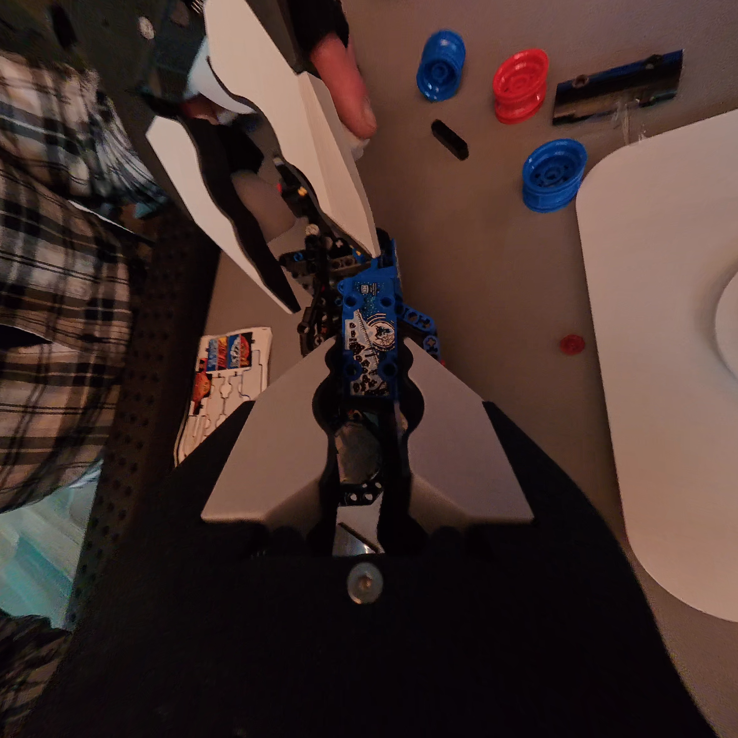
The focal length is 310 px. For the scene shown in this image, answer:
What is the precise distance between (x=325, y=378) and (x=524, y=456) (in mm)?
62

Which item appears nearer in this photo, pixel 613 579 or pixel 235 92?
pixel 613 579

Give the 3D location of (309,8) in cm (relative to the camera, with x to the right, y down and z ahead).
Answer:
(-2.2, -13.5, 11.6)

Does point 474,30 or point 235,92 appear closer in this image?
point 235,92

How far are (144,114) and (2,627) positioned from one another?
39.0 cm

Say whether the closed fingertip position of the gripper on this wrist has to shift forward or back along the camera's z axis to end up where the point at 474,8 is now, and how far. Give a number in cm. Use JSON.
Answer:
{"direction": "forward", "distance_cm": 8.2}

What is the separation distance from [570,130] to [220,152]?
0.662ft

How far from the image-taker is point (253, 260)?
0.15 metres

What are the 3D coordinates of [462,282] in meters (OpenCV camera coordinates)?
(0.061, -0.057, 0.203)

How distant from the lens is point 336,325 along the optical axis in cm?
15.9

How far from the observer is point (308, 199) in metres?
0.17

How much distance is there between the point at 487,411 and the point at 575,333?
0.12m

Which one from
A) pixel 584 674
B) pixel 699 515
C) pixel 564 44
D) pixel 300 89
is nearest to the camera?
pixel 584 674

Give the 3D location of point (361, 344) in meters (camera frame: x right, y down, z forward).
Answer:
(-0.003, -0.010, 0.132)

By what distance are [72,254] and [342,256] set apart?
0.34 meters

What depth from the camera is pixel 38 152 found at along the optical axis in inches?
12.08

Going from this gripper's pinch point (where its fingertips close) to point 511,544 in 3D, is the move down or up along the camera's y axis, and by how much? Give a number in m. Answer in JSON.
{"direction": "down", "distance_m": 0.048}

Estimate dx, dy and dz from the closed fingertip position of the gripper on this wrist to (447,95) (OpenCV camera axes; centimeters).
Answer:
(5.7, -18.6, 7.5)

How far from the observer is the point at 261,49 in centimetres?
10.7

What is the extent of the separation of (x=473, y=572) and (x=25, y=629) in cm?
40.7

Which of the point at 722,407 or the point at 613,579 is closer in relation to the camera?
the point at 613,579

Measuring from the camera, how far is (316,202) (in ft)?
0.40

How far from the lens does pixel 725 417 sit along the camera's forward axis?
5.30 inches

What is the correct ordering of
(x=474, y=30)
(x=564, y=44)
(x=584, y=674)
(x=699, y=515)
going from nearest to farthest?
(x=584, y=674) → (x=699, y=515) → (x=564, y=44) → (x=474, y=30)

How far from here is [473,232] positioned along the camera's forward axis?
205 mm

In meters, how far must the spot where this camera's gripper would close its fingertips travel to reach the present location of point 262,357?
0.15

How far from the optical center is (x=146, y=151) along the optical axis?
0.485 ft
